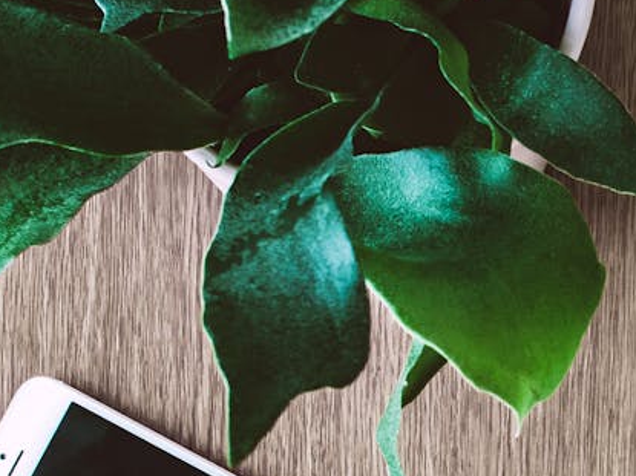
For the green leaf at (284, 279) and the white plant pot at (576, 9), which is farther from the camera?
the white plant pot
